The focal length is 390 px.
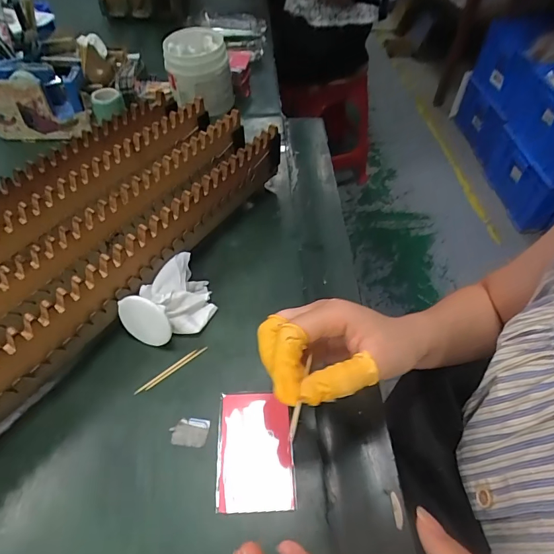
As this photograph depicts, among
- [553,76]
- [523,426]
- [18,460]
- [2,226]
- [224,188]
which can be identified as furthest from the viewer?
[553,76]

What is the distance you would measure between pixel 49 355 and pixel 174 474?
0.135m

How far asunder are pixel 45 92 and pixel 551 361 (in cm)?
63.1

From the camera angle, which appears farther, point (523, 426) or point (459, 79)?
point (459, 79)

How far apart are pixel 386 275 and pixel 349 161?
1.739 feet

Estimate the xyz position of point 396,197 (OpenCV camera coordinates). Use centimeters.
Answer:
(50.3, -33.6, 166.5)

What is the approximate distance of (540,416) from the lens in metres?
0.251

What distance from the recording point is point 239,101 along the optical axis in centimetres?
68.4

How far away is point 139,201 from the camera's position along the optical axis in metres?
0.401

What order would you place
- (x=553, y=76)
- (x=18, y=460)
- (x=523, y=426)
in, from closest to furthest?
(x=523, y=426) → (x=18, y=460) → (x=553, y=76)

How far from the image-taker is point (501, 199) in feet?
5.267

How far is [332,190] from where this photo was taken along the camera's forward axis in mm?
527

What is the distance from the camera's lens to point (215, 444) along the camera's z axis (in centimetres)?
31.2

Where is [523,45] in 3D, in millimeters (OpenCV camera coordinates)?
(1040, -973, 1663)

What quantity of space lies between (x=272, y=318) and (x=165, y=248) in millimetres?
154

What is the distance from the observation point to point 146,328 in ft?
1.154

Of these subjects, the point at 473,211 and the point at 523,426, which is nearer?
the point at 523,426

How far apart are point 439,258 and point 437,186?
0.433 m

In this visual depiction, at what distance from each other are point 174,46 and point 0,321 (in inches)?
18.70

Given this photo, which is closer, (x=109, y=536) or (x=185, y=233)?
(x=109, y=536)

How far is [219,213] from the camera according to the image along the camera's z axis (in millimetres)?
430

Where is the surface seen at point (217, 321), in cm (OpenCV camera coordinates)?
(-5.7, 4.3, 38.1)

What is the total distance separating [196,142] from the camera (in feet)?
1.442
